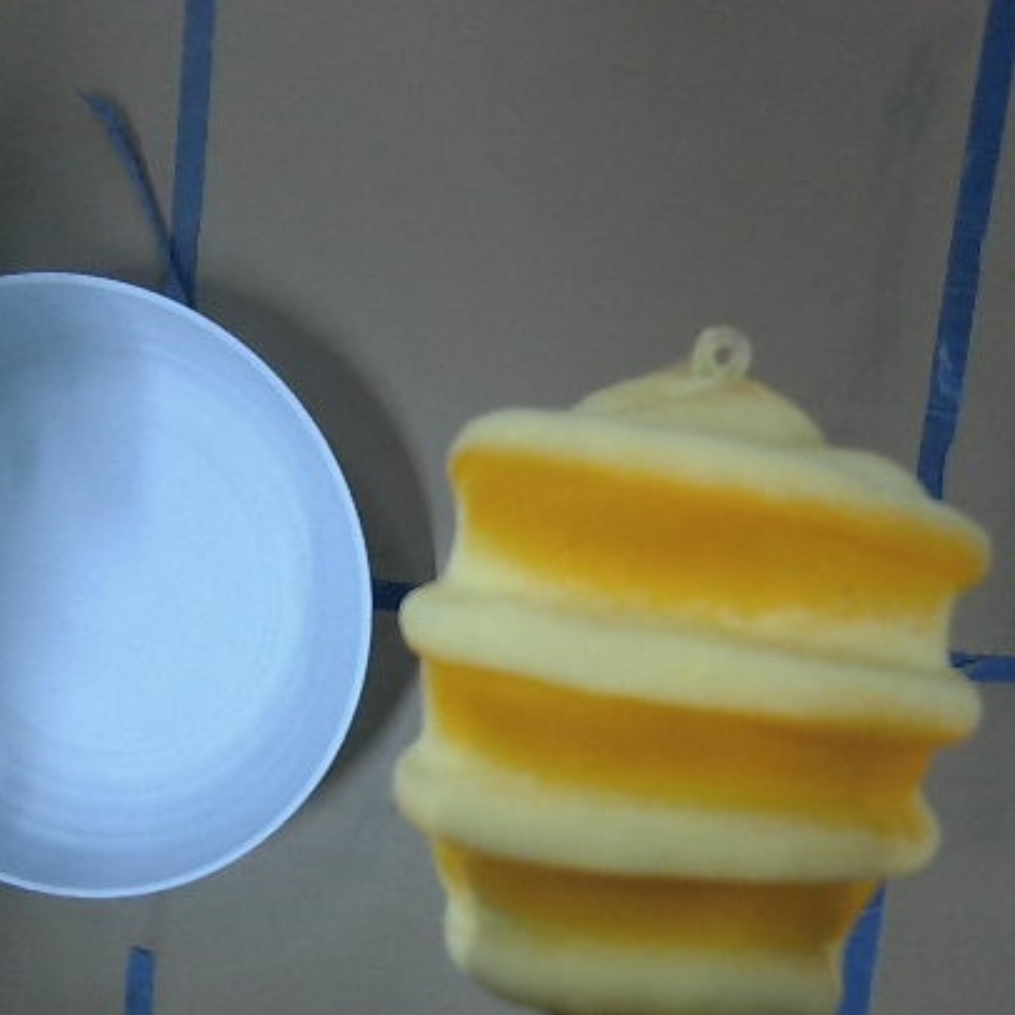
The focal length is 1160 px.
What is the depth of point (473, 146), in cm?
36.1
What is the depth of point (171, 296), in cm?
37.5
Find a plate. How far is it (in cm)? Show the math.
Location: (71, 531)
Opposite edges: (75, 276), (75, 893)
Apparent size = 893 - 276 = 617 px
True size ≈ 20.0 cm
Distance = focal length * true size / apparent size = 1160 * 20.0 / 617 = 37.6 cm
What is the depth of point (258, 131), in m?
0.368
